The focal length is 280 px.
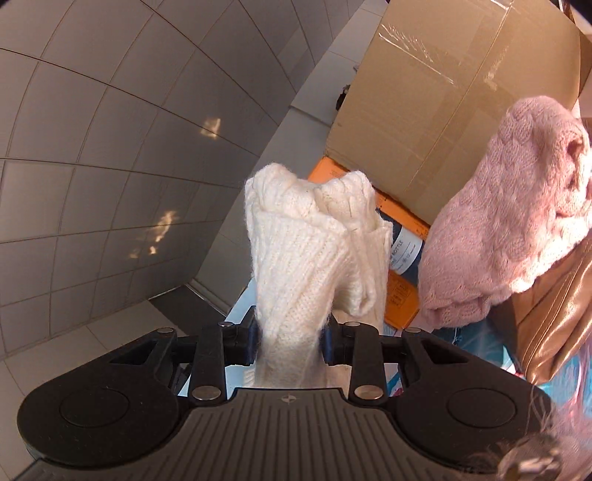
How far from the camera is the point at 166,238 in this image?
10.415 ft

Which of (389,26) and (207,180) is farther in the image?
(207,180)

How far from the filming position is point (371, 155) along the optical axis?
14.51 inches

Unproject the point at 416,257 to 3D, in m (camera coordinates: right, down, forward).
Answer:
(0.181, 0.015, 0.357)

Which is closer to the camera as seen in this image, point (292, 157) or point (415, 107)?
point (415, 107)

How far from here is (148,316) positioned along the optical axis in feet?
10.703

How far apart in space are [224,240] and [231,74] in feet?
8.733

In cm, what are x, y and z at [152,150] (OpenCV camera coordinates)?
(-117.5, -84.2, 210.5)

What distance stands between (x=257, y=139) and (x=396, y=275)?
367.1cm

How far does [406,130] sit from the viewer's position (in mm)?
323

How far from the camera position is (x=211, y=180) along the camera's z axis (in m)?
3.338

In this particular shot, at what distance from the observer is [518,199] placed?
0.151 m

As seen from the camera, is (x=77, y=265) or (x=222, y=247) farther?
(x=222, y=247)

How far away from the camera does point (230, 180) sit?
3774mm

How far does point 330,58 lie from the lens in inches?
138.28

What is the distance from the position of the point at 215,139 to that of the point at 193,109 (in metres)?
0.628

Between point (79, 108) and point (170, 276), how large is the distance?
2928 millimetres

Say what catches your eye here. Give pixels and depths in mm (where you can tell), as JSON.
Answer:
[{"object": "pink knit garment", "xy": [518, 221], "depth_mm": 145}, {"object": "sweater", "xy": [306, 255]}, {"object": "brown bag", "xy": [555, 318]}, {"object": "cardboard box", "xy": [444, 110], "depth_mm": 280}]
